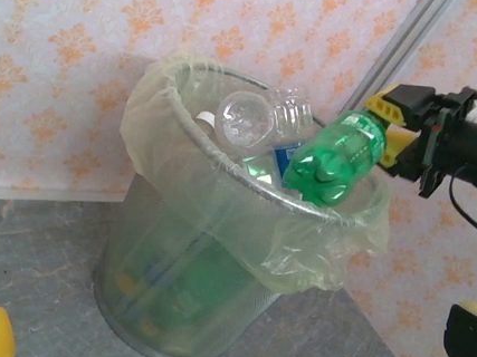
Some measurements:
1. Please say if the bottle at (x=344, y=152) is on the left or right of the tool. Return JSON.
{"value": "right"}
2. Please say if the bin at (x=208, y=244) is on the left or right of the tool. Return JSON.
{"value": "left"}
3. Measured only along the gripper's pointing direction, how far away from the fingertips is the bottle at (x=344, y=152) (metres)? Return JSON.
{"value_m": 0.289}
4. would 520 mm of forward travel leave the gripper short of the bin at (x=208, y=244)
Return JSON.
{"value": false}
